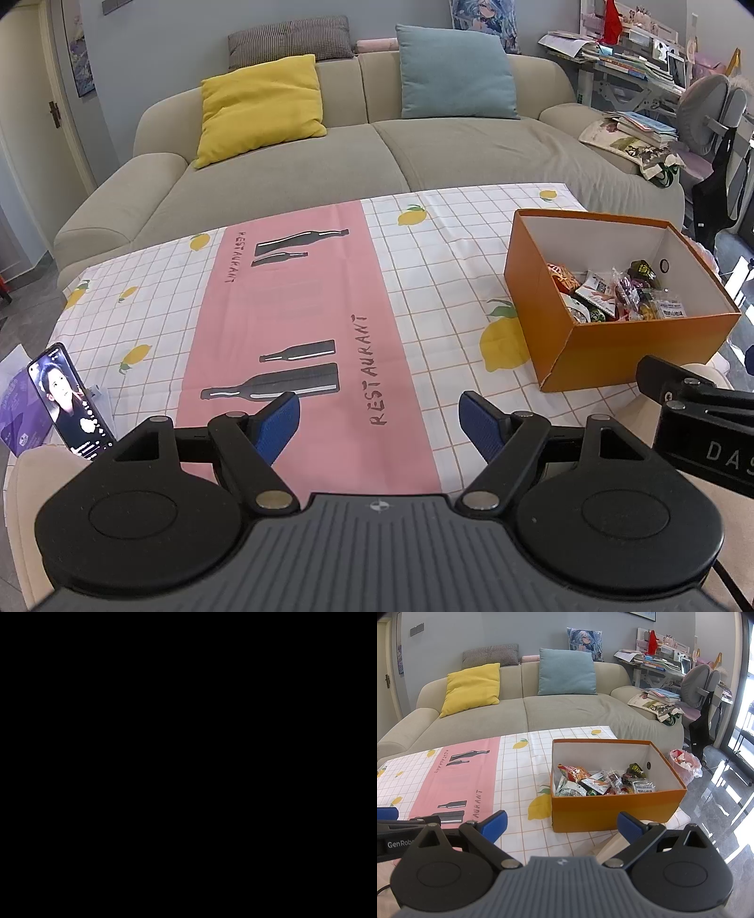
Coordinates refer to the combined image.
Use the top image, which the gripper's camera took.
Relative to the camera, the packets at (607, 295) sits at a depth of 42 centimeters.
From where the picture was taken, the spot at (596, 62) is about 102 centimeters away.
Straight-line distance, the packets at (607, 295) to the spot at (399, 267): 32 centimeters.
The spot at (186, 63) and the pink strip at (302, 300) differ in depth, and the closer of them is the pink strip at (302, 300).
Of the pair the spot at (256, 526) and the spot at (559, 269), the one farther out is the spot at (559, 269).
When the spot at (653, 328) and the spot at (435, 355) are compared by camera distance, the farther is the spot at (435, 355).
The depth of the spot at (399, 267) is 54 centimeters.
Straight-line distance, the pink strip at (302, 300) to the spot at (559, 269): 37 centimeters.
